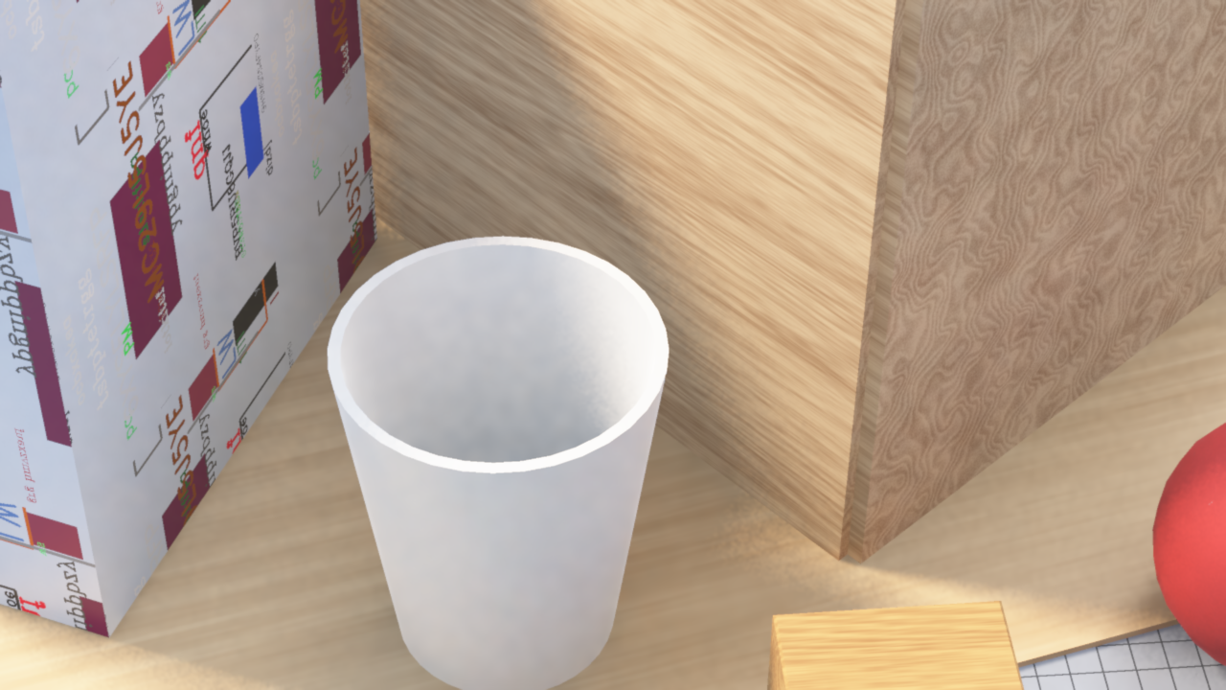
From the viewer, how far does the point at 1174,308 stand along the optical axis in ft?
2.475

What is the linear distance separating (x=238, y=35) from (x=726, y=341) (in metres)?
0.149

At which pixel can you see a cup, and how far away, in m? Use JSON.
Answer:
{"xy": [501, 394], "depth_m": 0.668}

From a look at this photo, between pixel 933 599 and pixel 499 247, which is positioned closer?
pixel 499 247

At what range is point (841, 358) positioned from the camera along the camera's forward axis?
64.6cm

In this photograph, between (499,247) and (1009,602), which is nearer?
(499,247)

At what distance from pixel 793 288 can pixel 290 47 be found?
0.150 metres

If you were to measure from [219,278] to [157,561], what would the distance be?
77 millimetres

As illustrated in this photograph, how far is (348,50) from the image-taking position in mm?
724

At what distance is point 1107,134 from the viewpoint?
66.4 centimetres

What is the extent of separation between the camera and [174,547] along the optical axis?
694mm

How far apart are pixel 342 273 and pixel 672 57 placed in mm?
165

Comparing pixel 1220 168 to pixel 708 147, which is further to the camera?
pixel 1220 168

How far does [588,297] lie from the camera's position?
0.641 meters

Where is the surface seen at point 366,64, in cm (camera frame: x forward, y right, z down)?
(75.2, -7.2, -8.1)

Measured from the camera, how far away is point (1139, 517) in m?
0.705

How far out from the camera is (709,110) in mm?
637

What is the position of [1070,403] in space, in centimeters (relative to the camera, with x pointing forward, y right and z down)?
(73.6, 13.0, 1.7)
